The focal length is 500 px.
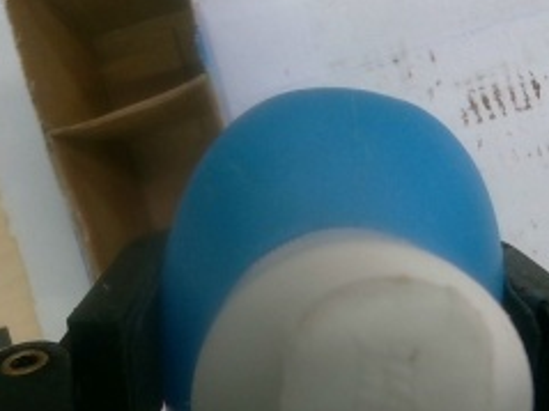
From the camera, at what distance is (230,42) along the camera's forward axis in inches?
17.17

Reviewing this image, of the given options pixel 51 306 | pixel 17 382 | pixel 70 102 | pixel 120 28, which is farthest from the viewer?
pixel 51 306

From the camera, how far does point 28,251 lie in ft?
1.499

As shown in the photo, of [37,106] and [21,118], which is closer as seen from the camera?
[37,106]

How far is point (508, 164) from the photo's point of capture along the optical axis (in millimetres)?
445

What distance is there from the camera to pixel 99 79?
42.0 centimetres

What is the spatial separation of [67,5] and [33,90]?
0.113 m

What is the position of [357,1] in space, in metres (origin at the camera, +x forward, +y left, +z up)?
(0.435, -0.070, 0.174)

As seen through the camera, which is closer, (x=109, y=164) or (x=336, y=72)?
(x=109, y=164)

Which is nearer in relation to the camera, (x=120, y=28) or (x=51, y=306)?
(x=120, y=28)

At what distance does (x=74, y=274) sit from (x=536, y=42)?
46.0cm

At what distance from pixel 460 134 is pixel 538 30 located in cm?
10.8

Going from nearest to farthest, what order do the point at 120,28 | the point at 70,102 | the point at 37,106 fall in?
1. the point at 37,106
2. the point at 70,102
3. the point at 120,28

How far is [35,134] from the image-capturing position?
450 mm

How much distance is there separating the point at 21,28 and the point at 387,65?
0.939 ft

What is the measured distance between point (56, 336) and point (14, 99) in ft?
0.729

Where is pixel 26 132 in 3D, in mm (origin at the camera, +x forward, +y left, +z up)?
(450, 225, 66)

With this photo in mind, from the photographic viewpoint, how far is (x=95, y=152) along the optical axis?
33.9cm

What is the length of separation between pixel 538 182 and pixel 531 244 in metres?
0.056

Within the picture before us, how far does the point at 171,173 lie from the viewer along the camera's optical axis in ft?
1.419

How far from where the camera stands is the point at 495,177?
0.446 m

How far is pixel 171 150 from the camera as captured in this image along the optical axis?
0.431 metres

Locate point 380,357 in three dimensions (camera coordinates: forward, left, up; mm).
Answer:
(55, -12, -17)
